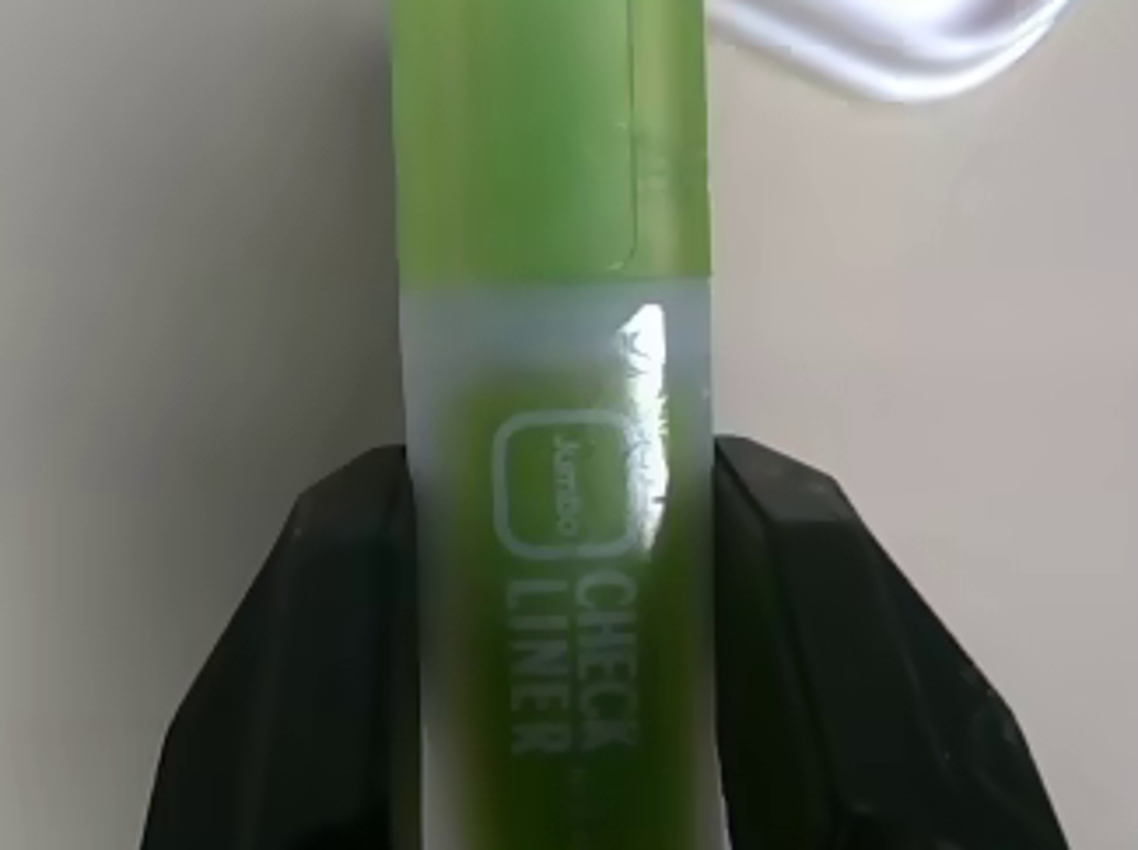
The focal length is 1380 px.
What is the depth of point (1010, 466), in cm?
17.3
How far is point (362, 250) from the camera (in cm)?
17.8
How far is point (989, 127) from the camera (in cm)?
17.3
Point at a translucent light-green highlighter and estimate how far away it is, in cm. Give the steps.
Position in the image: (551, 299)
Edges: (412, 451), (713, 443)
Size in the image = sqrt((713 - 412)^2 + (451 - 443)^2) = 301 px
Real size: about 2.4 cm
Distance = focal length * real size / size in the image = 1380 * 2.4 / 301 = 11.0 cm
